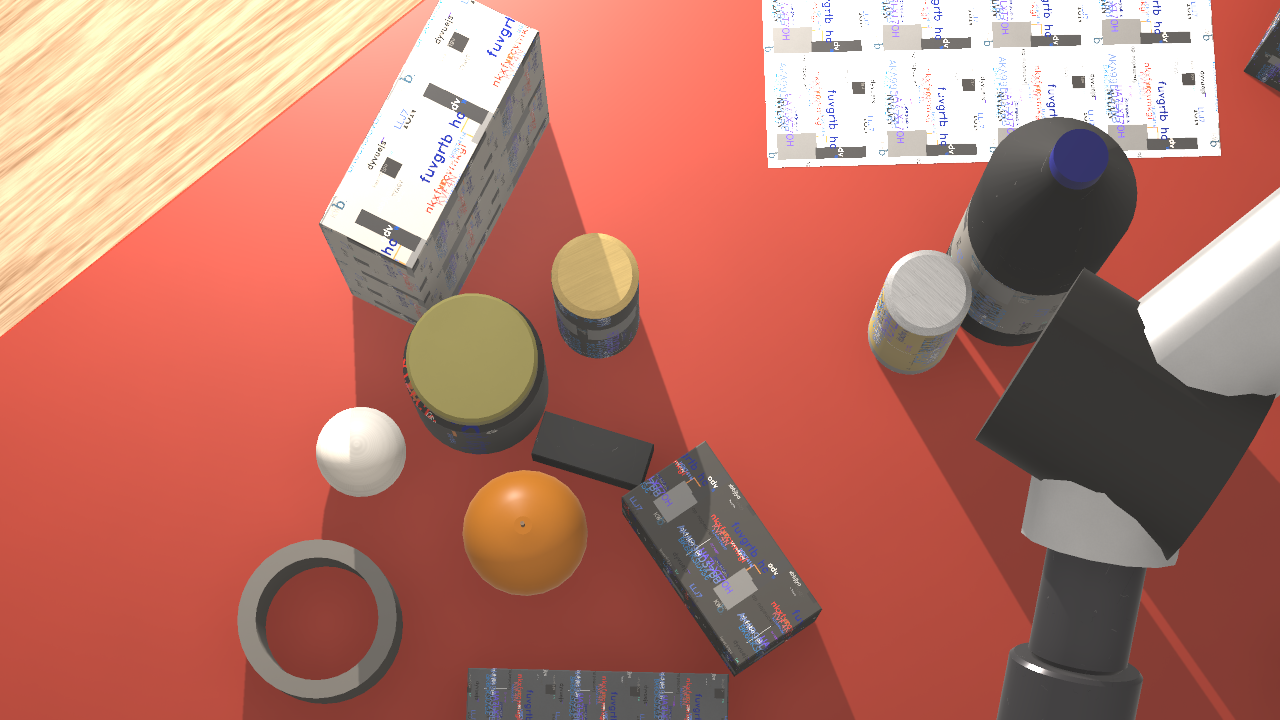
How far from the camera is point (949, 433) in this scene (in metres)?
1.82

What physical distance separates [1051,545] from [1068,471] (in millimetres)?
41

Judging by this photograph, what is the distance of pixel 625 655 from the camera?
70.74 inches

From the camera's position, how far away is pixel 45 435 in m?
1.82

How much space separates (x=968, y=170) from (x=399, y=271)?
0.41m

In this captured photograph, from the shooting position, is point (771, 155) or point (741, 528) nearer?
point (741, 528)

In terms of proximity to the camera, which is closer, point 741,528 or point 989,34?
point 741,528

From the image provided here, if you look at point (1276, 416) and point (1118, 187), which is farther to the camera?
point (1276, 416)

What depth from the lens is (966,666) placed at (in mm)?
1795

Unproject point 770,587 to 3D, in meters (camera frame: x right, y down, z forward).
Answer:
(0.080, 0.139, 1.728)

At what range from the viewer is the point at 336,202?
165.2 centimetres

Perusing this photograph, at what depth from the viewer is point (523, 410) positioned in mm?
1736

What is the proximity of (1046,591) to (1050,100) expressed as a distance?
0.51 m

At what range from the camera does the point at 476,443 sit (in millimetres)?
1773

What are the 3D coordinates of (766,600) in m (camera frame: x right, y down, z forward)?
(0.077, 0.146, 1.727)

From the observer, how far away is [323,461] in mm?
1776

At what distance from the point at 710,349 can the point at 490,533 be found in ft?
0.66
